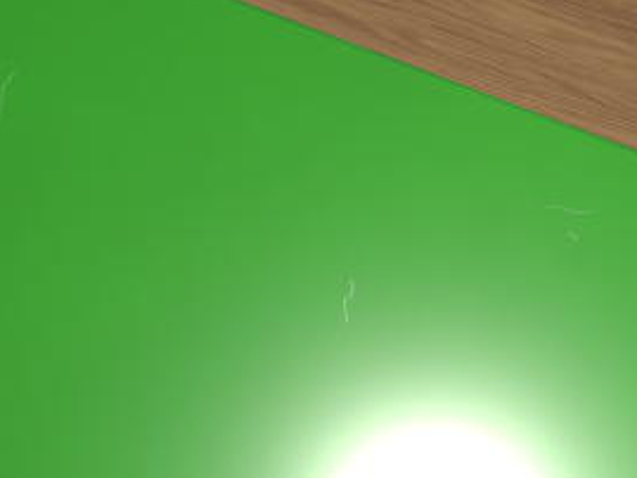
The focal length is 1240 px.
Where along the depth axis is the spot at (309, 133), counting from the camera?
38.2 cm.
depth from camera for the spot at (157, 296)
36.0 cm.
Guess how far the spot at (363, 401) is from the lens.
36.2 cm.
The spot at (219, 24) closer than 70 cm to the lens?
Yes.
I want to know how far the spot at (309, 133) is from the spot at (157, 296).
6.9 cm.
